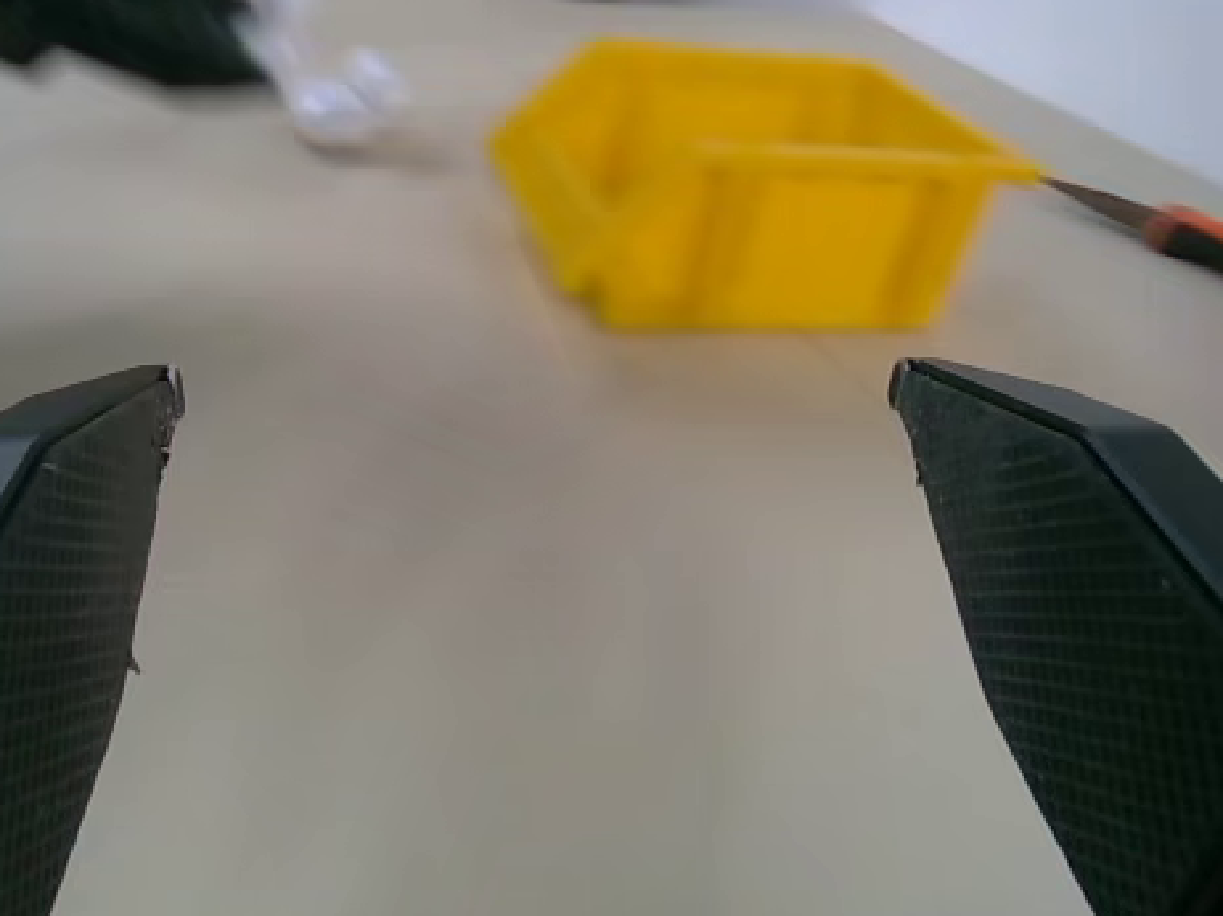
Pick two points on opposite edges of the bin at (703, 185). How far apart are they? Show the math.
Actual size ≈ 19.3 cm
Edges: (504, 185), (999, 185)
Size in pixels = 999 − 504 = 495 px
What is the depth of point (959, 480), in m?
0.092
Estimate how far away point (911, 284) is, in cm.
41.8
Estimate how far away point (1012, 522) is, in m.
0.082
